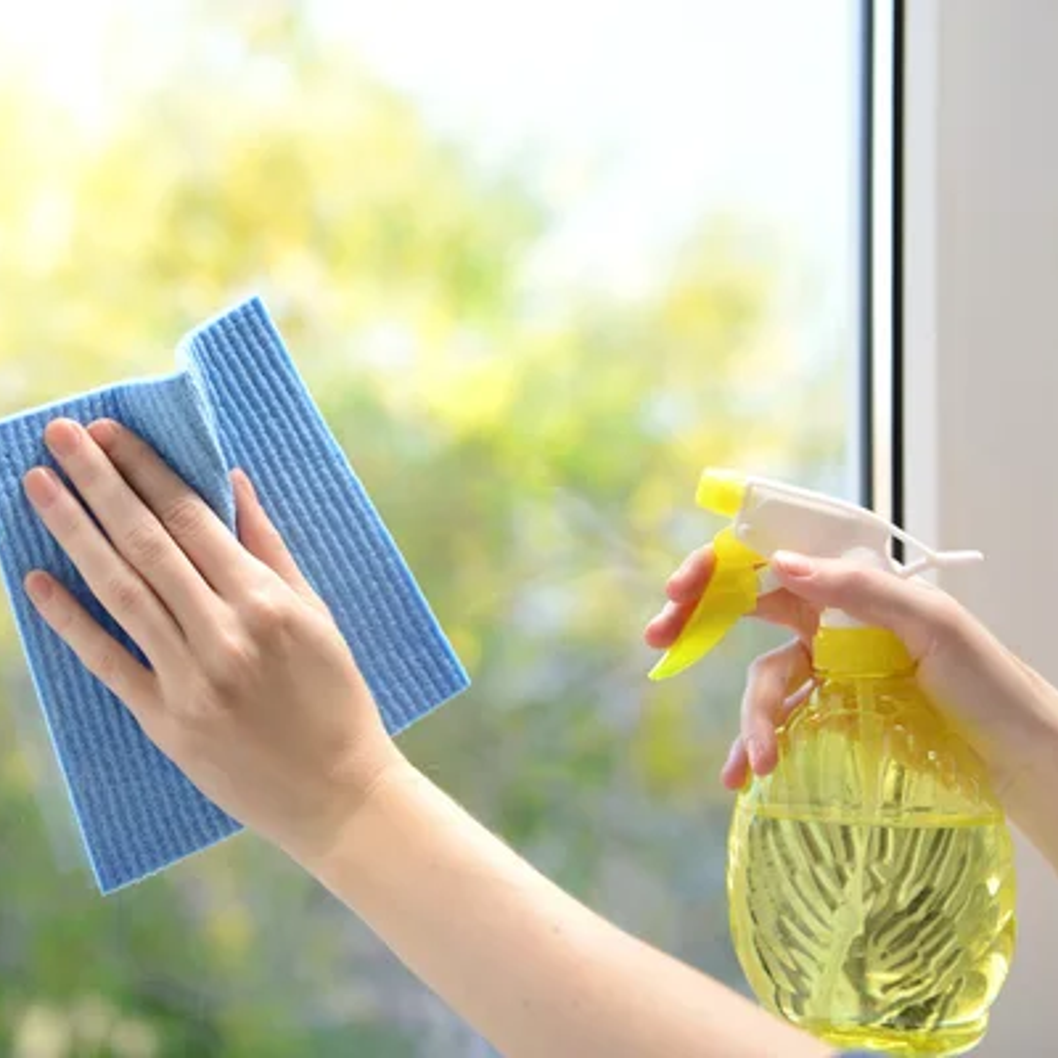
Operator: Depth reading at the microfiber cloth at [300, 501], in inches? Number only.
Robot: 37.9
